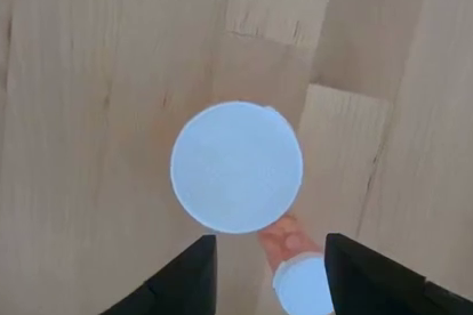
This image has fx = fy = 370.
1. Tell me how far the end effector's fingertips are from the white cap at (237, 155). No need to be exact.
3 cm
